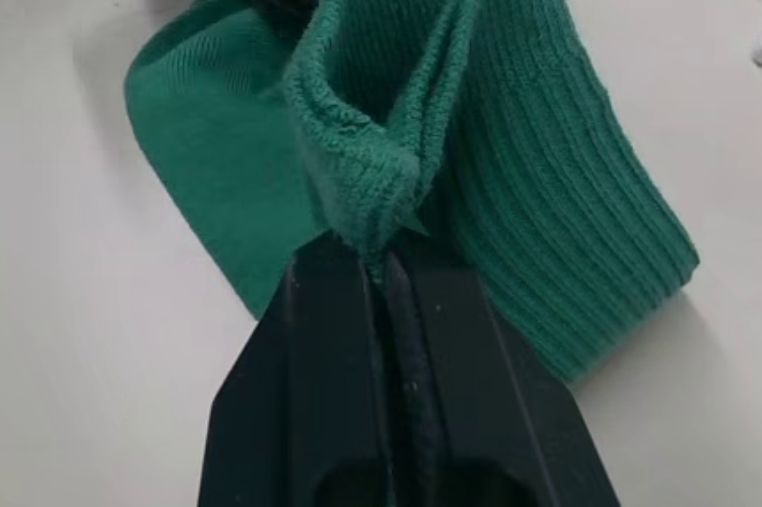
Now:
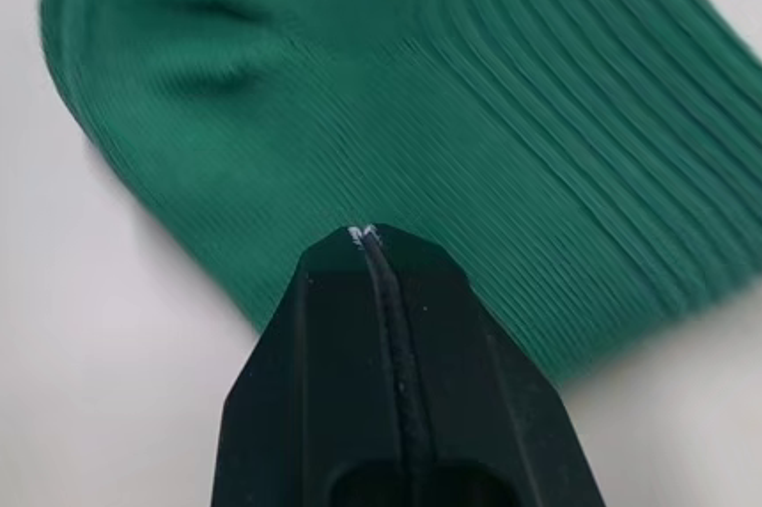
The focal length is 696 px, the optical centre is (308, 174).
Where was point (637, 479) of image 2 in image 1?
hidden
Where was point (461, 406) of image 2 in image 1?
on the gripper
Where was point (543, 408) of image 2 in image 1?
on the gripper
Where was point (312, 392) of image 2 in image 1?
on the gripper
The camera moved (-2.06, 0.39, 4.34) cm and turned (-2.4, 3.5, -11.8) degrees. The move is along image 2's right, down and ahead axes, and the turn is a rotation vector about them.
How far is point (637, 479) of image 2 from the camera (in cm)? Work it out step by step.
Match in image 1: hidden, so can't triangulate
Depth by eye ≈ 9.7 cm
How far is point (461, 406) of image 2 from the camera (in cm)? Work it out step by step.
Match in image 1: it moves with the camera, so can't triangulate
Depth by eye ≈ 6.1 cm
